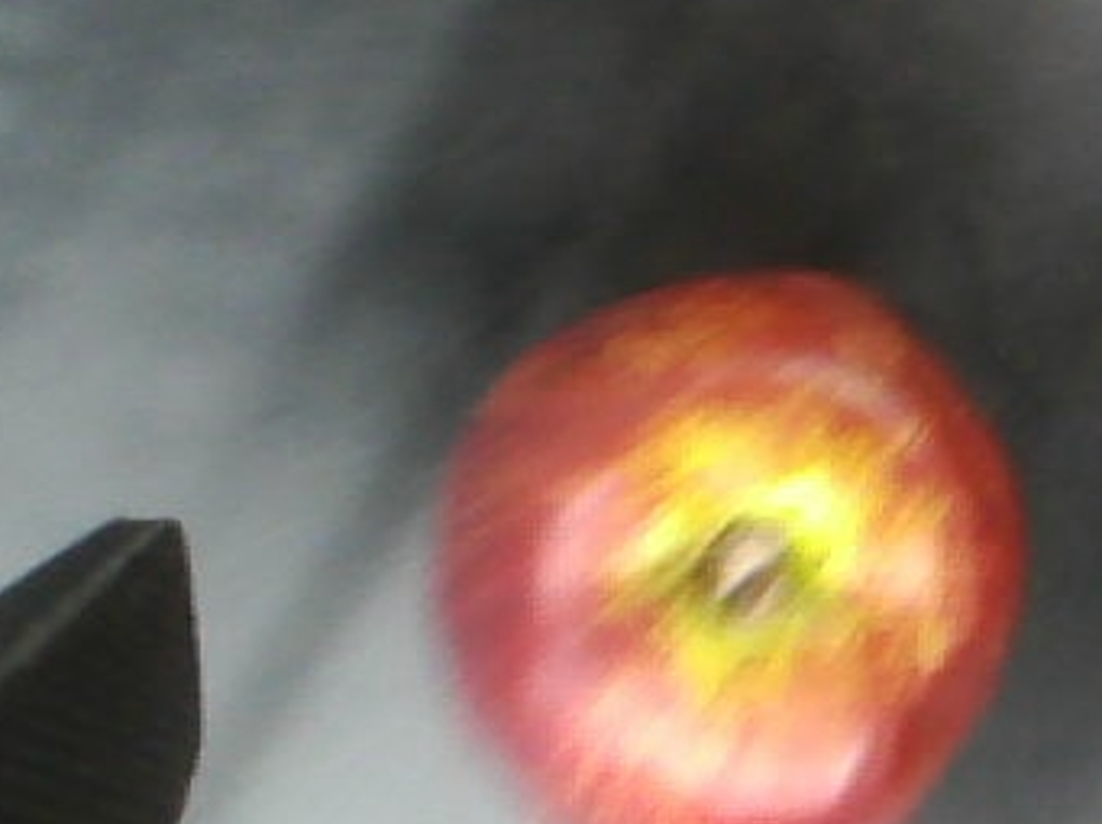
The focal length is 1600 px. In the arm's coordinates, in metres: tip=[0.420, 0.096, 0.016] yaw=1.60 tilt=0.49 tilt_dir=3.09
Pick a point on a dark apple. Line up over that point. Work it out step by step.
Dark apple: pixel (731, 560)
Where the gripper would land: (754, 574)
Gap right in the image ≈ -0.002 m
Gap up in the image ≈ 0.001 m
Image right, in the arm's axes = (cos(yaw), sin(yaw)) = (cos(1.60), sin(1.60)) = (-0.029, 1.000)
Image up, in the arm's axes = (-sin(yaw), cos(yaw)) = (-1.000, -0.029)
Move = gap right · image right + gap up · image up = -0.002 · (-0.029, 1.000) + 0.001 · (-1.000, -0.029) = (-0.001, -0.002) m
Goal = tip + move = (0.420, 0.096) + (-0.001, -0.002) = (0.419, 0.094) m
Distance to move = √((-0.001)² + (-0.002)²) = 0.002 m
Lined up already (within 0.02 m)? 0.002 < 0.02, so yes
